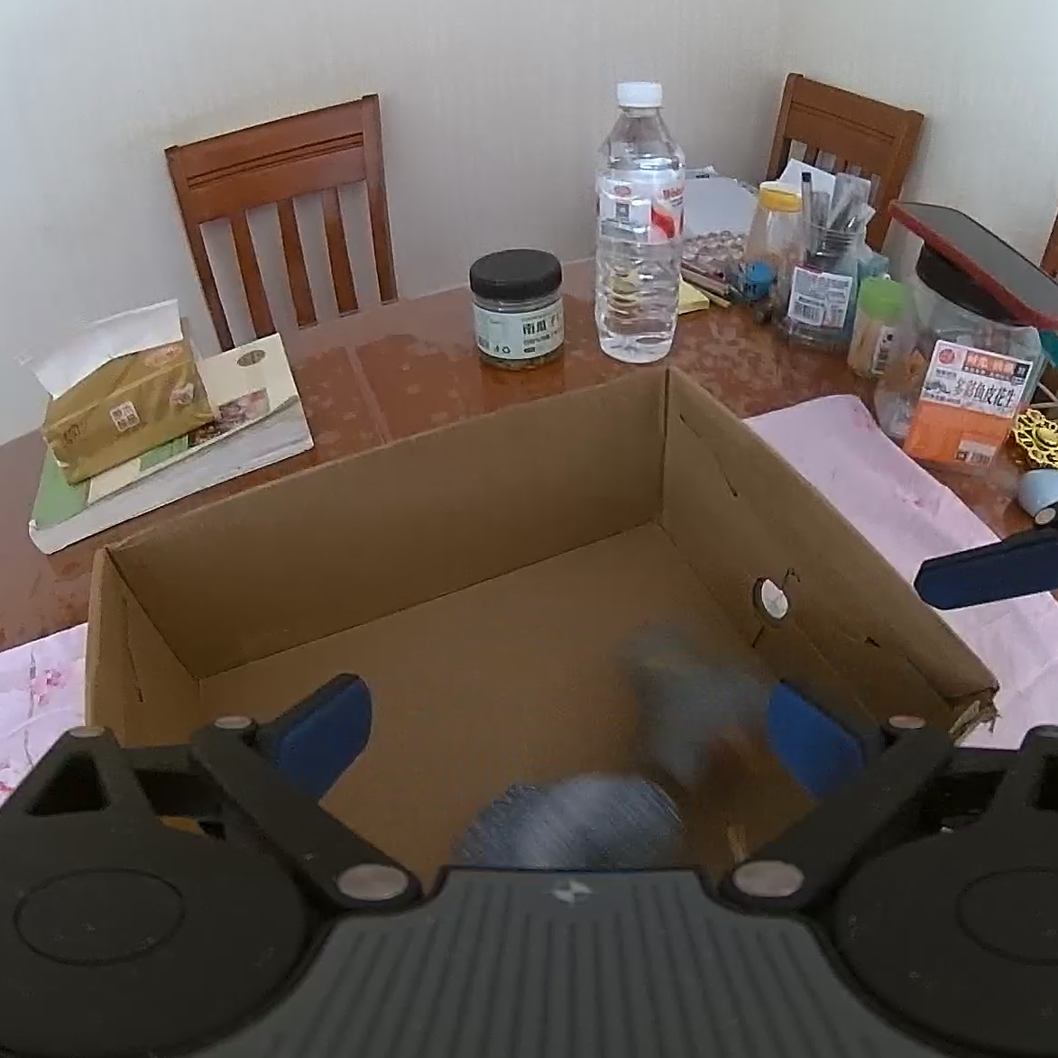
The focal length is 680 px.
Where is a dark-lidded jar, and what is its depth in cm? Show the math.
Location: (516, 308)
Opposite edges: (473, 310), (562, 306)
Apparent span = sqrt((562 - 473)^2 + (310 - 306)^2) = 89 px
Real span ≈ 6.8 cm
Distance from the camera = focal length * real span / apparent span = 680 * 6.8 / 89 = 52.0 cm
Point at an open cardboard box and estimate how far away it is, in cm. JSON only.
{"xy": [435, 514], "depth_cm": 31.4}
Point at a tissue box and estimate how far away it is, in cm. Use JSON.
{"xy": [128, 406], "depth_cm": 39.4}
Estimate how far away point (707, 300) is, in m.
0.59
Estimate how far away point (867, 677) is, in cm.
25.6
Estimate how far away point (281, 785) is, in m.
0.08
